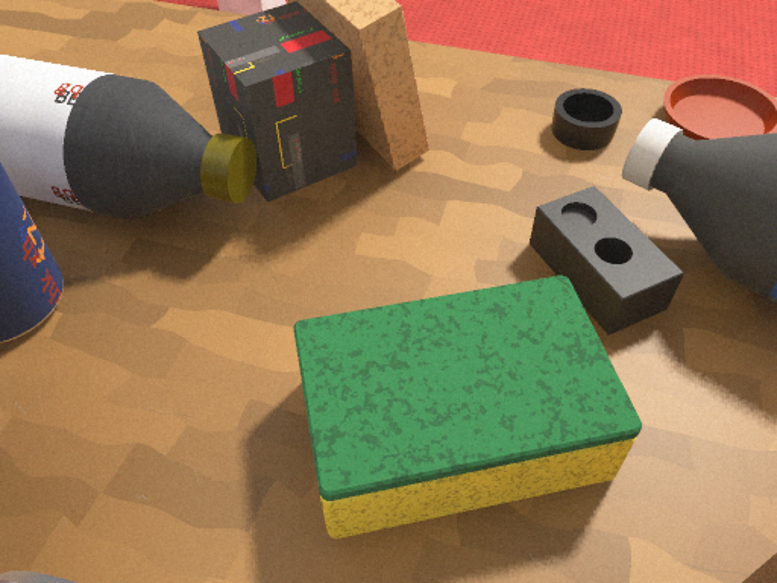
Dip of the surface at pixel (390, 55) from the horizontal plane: 90 deg
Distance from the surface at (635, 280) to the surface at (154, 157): 21.1 centimetres
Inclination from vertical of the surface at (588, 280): 0 deg
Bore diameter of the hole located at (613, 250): 1.6 centimetres
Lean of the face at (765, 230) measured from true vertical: 23 deg
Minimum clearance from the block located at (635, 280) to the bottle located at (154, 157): 13.2 centimetres
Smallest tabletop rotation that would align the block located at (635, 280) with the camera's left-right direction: 64 deg
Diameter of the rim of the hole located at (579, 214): 1.6 centimetres
